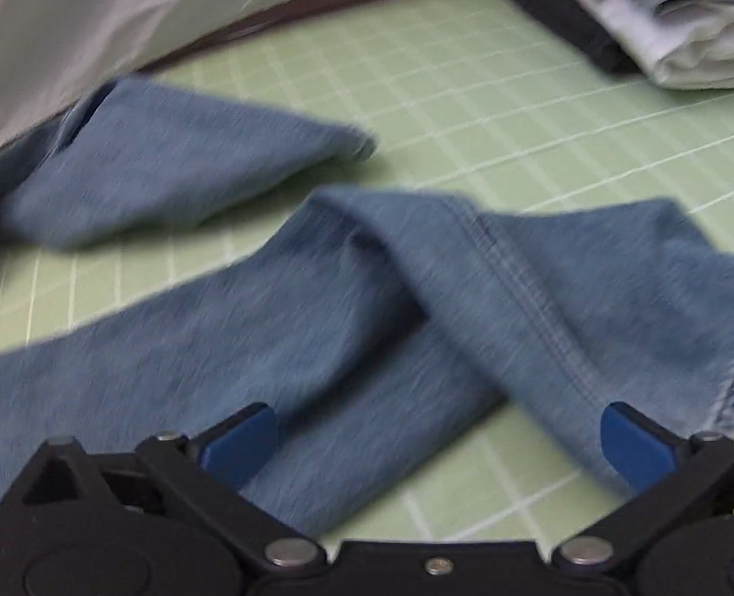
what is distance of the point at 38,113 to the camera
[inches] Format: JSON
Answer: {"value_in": 17.9}
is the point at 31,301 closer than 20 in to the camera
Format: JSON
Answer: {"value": true}
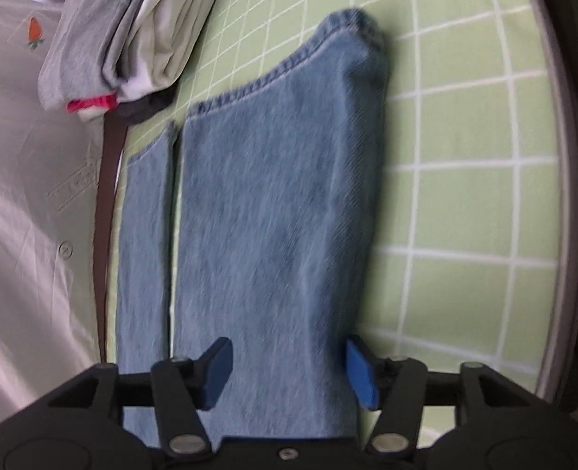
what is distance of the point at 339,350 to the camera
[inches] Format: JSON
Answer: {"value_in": 5.6}
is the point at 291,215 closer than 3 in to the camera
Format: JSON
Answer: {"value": false}
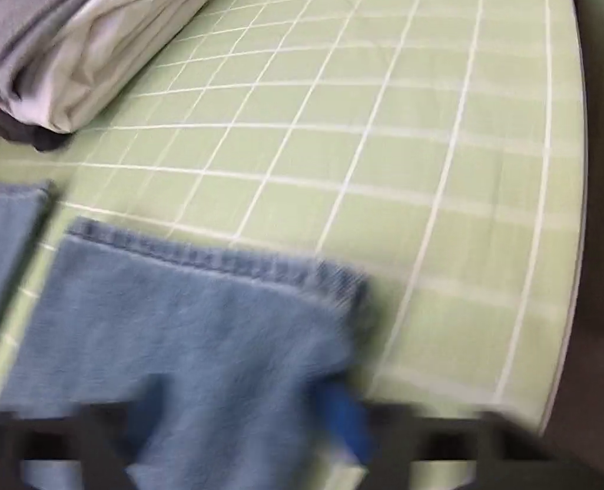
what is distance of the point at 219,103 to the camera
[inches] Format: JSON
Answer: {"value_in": 11.2}
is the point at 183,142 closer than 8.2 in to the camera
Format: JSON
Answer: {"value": false}
